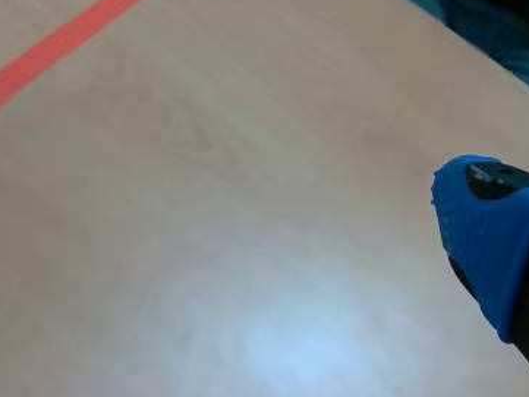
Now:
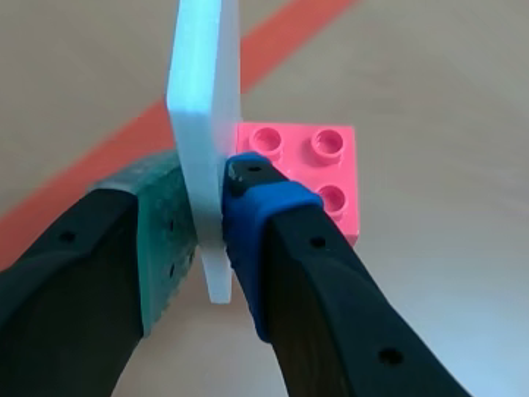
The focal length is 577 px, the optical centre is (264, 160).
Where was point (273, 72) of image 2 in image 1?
[41, 74]
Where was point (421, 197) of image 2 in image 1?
[127, 144]
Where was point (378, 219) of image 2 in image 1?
[100, 156]
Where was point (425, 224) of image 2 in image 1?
[127, 159]
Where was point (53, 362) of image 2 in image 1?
on the gripper
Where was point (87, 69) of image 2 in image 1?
out of view
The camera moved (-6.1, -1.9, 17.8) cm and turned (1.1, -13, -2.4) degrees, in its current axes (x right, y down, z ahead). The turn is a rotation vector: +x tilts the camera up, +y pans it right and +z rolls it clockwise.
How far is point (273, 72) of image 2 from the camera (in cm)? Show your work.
In image 1: (41, 74)
Lens distortion: small
With the camera's turn undone = (41, 74) rotated by (-1.1, 13, 2.4) degrees = (185, 84)
Disparity in x = 185 - 273 = -88 px
Pixels from centre = 185 - 264 = -79 px
Depth = (focal length * move right - pixels from centre * move ahead) / disparity = (577 * (-6.1) - (-79) * 17.8) / (-88) = (-3519.7 - (-1406.2)) / (-88) = -2113.5 / (-88) = 24.0 cm
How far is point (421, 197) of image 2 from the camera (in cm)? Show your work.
In image 1: (127, 144)
Lens distortion: small
With the camera's turn undone = (127, 144) rotated by (-1.1, 13, 2.4) degrees = (261, 153)
Disparity in x = 261 - 421 = -160 px
Pixels from centre = 261 - 264 = -3 px
Depth = (focal length * move right - pixels from centre * move ahead) / disparity = (577 * (-6.1) - (-3) * 17.8) / (-160) = (-3519.7 - (-53.4)) / (-160) = -3466.3 / (-160) = 21.7 cm
